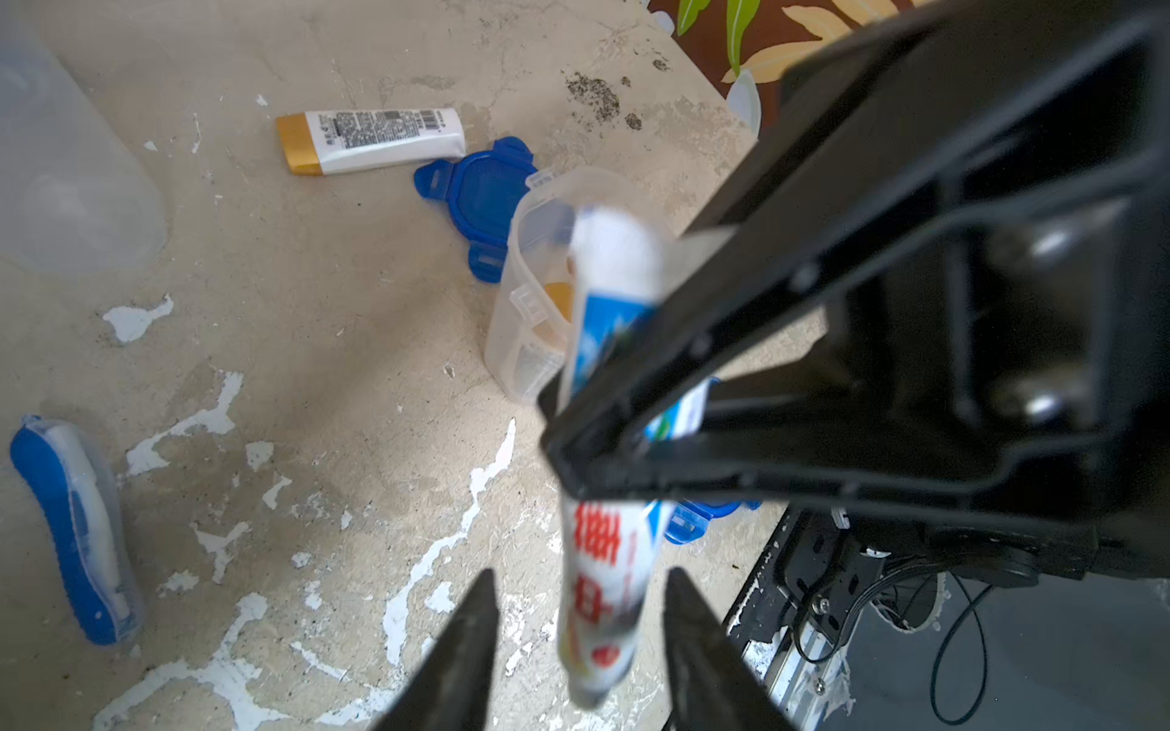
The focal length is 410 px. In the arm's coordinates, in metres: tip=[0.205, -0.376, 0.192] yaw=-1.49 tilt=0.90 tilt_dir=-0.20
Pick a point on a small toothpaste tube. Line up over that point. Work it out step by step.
Small toothpaste tube: pixel (599, 601)
Going straight down, the gripper lands at: (582, 593)
Gap right in the image ≈ -0.004 m
Gap up in the image ≈ 0.001 m
Image right, in the arm's axes = (cos(yaw), sin(yaw)) = (cos(-1.49), sin(-1.49)) = (0.081, -0.997)
Image up, in the arm's axes = (-sin(yaw), cos(yaw)) = (0.997, 0.081)
Move = gap right × image right + gap up × image up = -0.004 × (0.081, -0.997) + 0.001 × (0.997, 0.081) = (0.001, 0.004) m
New position = tip + move = (0.205, -0.376) + (0.001, 0.004) = (0.206, -0.372) m
Length of the move = √(0.001² + 0.004²) = 0.004 m
Lined up already (within 0.02 m)? 0.004 < 0.02, so yes
